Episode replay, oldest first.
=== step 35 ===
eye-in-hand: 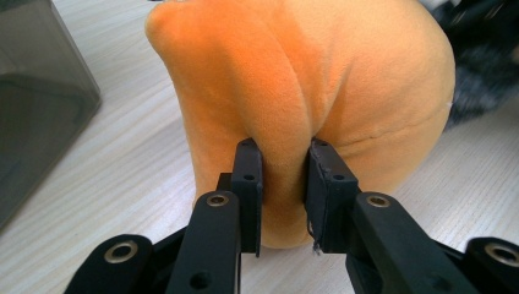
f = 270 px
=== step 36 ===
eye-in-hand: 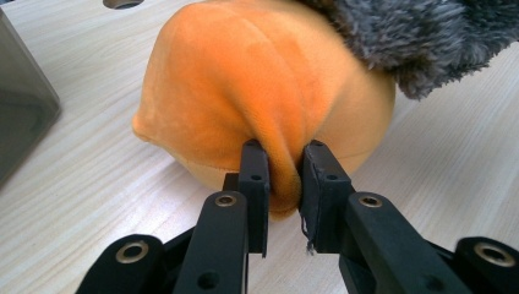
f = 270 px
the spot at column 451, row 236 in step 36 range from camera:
16.0 cm
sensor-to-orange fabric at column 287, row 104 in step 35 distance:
8.1 cm
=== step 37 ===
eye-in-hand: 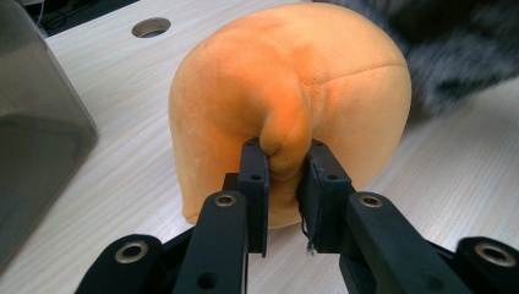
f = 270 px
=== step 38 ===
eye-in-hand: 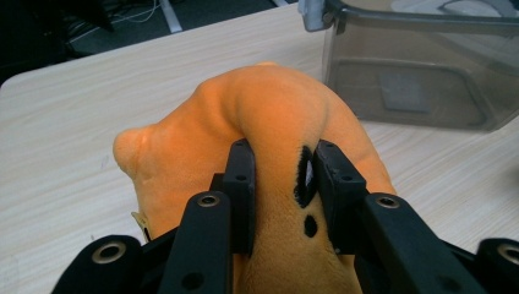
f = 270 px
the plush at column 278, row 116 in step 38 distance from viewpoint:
9.9 cm
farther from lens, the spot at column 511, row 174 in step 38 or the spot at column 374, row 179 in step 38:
the spot at column 511, row 174 in step 38
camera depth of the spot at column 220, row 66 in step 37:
8.8 cm
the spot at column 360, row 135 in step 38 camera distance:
12.5 cm
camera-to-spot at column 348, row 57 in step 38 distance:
23.6 cm
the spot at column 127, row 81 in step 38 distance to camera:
35.6 cm
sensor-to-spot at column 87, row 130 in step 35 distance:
20.0 cm
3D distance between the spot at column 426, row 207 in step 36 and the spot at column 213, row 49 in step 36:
16.5 cm
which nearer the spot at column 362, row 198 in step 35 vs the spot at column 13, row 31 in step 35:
the spot at column 362, row 198 in step 35
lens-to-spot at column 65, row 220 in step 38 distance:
23.5 cm
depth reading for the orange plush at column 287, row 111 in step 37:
8.0 cm
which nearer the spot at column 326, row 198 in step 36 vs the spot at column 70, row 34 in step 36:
the spot at column 326, row 198 in step 36
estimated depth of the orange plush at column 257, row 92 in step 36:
8.2 cm
